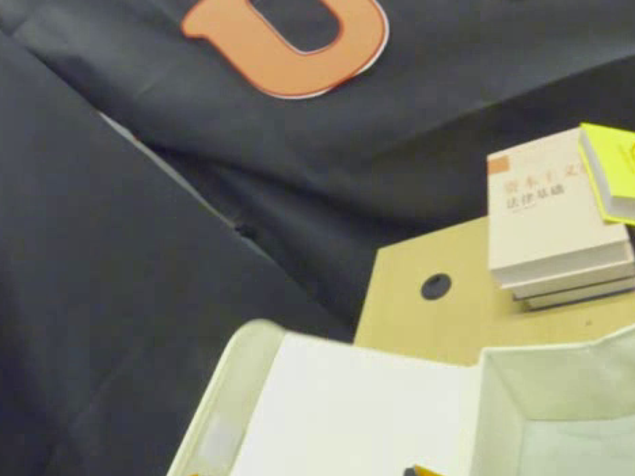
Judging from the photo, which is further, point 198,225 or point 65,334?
point 198,225

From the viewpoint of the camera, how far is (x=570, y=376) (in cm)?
31.1

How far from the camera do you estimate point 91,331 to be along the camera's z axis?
0.677 m

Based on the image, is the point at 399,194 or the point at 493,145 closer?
the point at 493,145

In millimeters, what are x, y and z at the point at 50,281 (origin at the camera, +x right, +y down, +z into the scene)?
(-449, 69, 637)

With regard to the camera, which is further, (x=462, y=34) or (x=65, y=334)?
(x=65, y=334)

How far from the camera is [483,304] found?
1.999 ft

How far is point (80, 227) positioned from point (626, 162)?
823 millimetres

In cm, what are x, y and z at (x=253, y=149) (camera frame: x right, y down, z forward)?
(-11.8, -19.2, 80.0)

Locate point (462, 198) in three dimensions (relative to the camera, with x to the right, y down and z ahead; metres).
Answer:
(0.267, -0.089, 0.780)

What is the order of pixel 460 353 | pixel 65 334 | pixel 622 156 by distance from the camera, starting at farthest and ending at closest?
pixel 65 334, pixel 460 353, pixel 622 156

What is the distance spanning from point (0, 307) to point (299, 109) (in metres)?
0.632

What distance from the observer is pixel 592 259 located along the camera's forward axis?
417mm

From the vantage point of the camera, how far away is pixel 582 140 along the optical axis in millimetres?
500

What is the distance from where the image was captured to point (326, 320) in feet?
3.568

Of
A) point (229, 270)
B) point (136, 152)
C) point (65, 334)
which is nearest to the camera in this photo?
point (65, 334)

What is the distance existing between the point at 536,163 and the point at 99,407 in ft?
2.809

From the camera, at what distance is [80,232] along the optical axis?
26.98 inches

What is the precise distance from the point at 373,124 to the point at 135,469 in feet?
2.852

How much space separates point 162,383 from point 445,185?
684mm

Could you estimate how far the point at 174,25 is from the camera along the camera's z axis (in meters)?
0.646

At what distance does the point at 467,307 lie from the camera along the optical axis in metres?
0.627

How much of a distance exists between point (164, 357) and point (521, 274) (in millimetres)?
647
